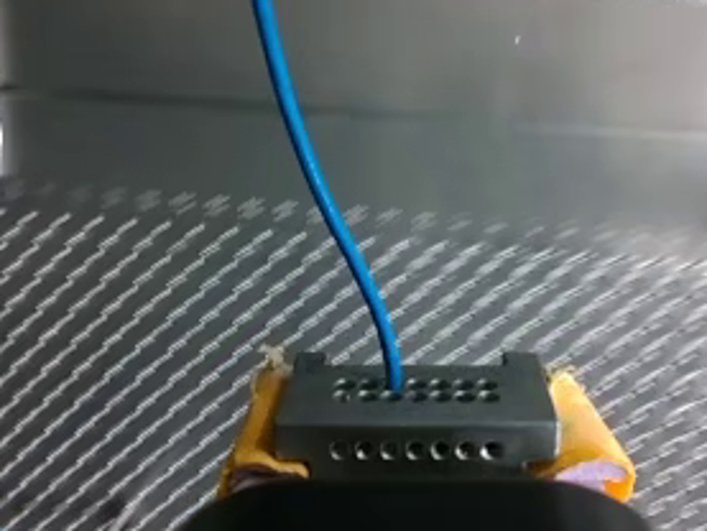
Is pixel (327, 460) more than 9 inches from where the picture was taken? (Y/N)
N.
From this vantage point, how far off is pixel (121, 82)?
17.1 inches.
At what distance from the camera does pixel (72, 473) appear?
19.9 inches.
Estimate how far from the lens pixel (611, 384) is.
17.3 inches.
